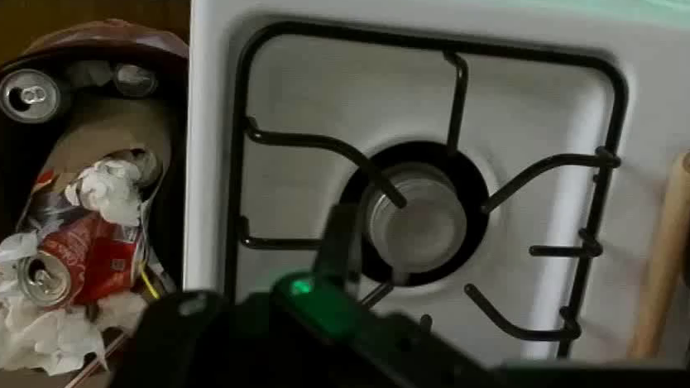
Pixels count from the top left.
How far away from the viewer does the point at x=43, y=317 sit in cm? 60.1
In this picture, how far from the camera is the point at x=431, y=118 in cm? 35.4
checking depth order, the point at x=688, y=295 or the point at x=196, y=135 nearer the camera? point at x=196, y=135
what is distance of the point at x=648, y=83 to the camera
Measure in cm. 34.9
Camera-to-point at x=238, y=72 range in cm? 32.3
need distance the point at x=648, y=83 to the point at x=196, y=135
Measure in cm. 26.5
